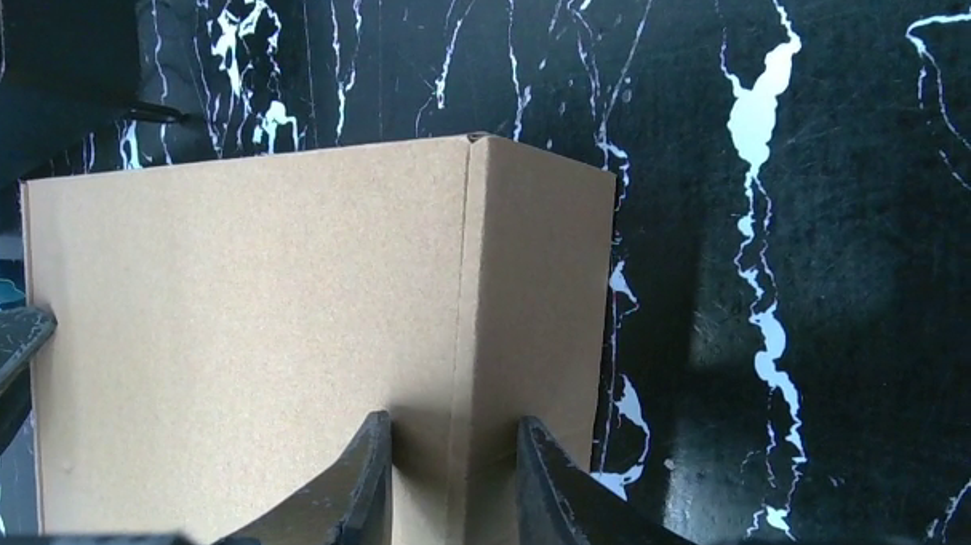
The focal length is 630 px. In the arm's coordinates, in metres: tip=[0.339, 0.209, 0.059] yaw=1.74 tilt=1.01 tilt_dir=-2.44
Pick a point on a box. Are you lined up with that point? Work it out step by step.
Box: pixel (251, 302)
Where the gripper would land if lowered straight down: (458, 430)
Offset right in the picture ≈ -0.060 m
Offset up in the picture ≈ 0.031 m
Picture right, in the arm's axes = (cos(yaw), sin(yaw)) = (cos(1.74), sin(1.74)) = (-0.168, 0.986)
Picture up, in the arm's axes = (-sin(yaw), cos(yaw)) = (-0.986, -0.168)
Move = offset right × picture right + offset up × picture up = -0.060 × (-0.168, 0.986) + 0.031 × (-0.986, -0.168) = (-0.020, -0.064) m
Target = tip + move = (0.339, 0.209) + (-0.020, -0.064) = (0.319, 0.145) m
Length of the move = √((-0.020)² + (-0.064)²) = 0.067 m
Lined up (within 0.02 m)? 0.067 ≥ 0.02, so no
